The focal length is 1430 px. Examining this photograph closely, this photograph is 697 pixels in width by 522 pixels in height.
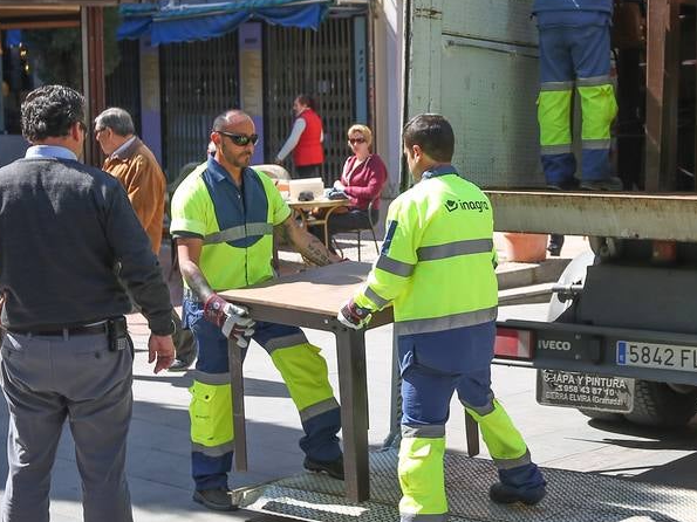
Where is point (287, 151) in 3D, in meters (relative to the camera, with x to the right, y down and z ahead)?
(-0.70, -1.27, 16.73)

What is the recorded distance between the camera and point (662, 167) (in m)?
6.96

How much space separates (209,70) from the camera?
22.9 metres

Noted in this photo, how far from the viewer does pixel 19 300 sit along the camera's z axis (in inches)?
189

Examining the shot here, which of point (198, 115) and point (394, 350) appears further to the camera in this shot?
point (198, 115)

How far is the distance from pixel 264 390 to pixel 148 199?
1.43 m

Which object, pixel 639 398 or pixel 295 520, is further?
pixel 639 398

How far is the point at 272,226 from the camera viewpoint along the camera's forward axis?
6.52m

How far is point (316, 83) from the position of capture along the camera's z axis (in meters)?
21.1

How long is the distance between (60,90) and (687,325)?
9.98ft

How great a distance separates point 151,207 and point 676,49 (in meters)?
3.28

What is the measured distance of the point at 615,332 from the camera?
21.1 feet

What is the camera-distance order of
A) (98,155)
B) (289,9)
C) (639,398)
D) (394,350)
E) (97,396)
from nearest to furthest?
(97,396) < (394,350) < (639,398) < (98,155) < (289,9)

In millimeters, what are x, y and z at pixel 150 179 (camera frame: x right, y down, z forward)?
(-1145, -480, 8499)

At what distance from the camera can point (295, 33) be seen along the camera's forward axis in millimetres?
21361

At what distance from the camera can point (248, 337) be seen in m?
6.09

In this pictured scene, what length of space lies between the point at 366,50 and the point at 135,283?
51.6ft

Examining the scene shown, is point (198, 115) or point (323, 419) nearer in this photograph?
point (323, 419)

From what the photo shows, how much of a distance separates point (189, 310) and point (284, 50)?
15693mm

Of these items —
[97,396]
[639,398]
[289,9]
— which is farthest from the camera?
[289,9]

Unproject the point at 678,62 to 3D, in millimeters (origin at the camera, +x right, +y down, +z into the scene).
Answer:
(1653, -993, 7008)

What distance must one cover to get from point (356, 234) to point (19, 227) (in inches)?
452

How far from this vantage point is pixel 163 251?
15411 millimetres
